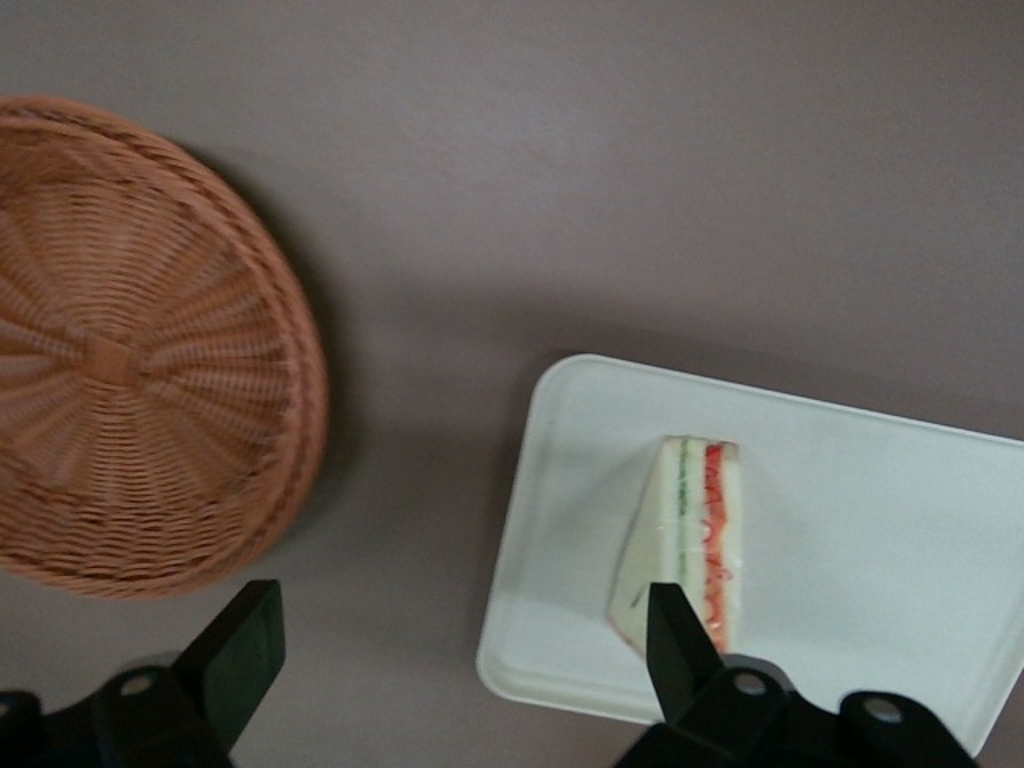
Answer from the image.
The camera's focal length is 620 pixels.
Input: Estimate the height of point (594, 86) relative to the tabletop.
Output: 0.0 centimeters
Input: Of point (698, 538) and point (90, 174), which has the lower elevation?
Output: point (90, 174)
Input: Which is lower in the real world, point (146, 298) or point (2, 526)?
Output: point (146, 298)
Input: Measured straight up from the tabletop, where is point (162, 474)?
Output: 1.5 centimeters
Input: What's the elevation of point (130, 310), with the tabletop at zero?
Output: 1.6 centimeters
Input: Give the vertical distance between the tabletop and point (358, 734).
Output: 0.0 centimeters
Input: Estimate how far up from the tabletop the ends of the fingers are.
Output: 24.5 centimeters
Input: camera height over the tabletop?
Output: 38.7 centimeters
